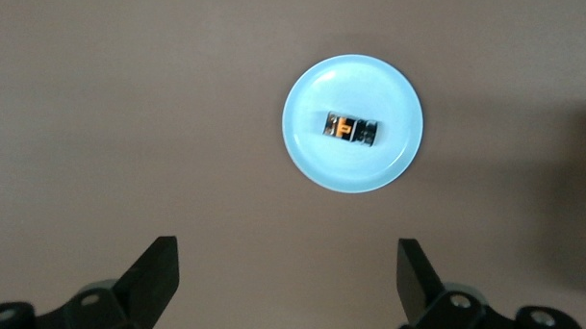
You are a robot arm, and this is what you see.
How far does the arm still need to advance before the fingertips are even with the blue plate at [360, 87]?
0.34 meters.
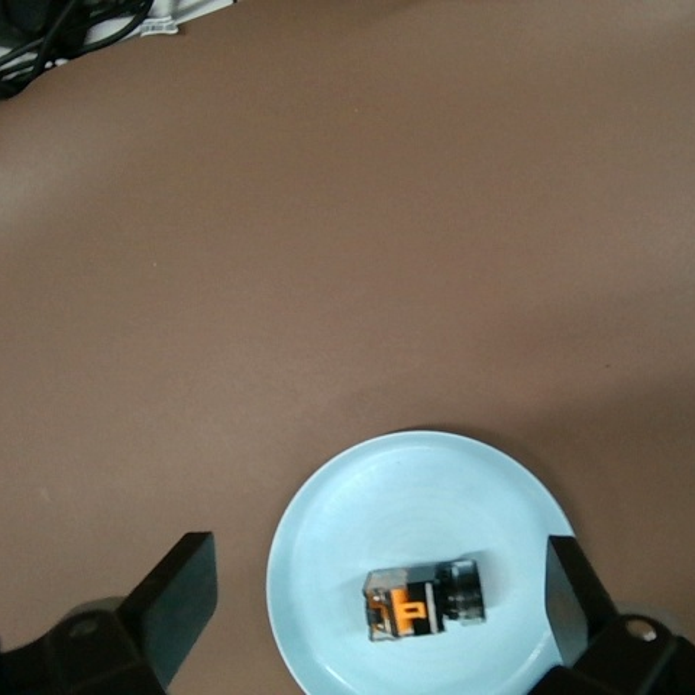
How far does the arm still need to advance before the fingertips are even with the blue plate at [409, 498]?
0.17 meters.
